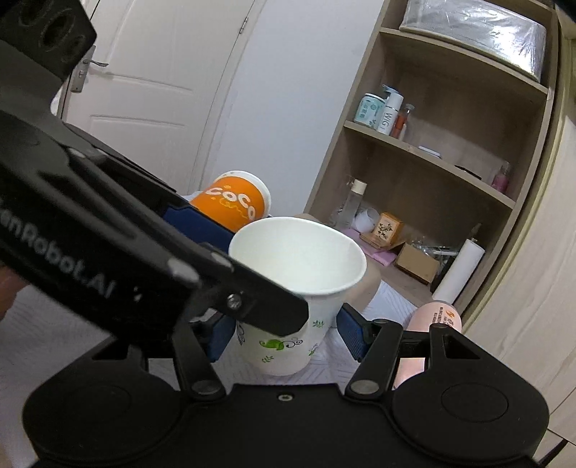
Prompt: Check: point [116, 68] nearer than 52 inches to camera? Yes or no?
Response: yes

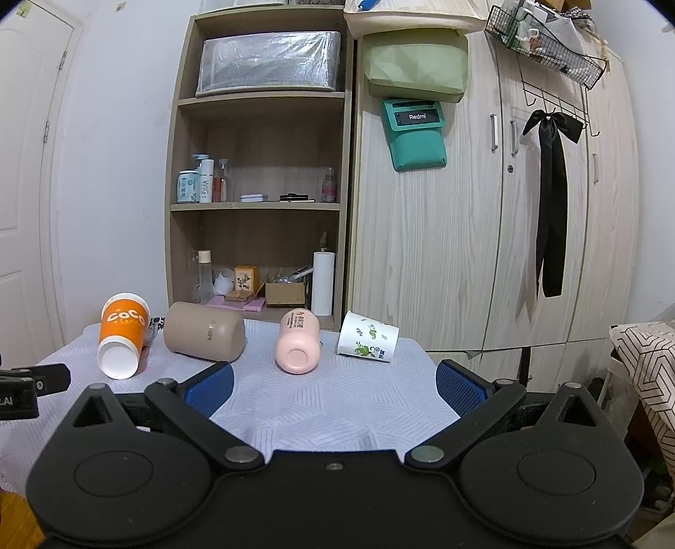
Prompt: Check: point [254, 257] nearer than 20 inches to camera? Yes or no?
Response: no

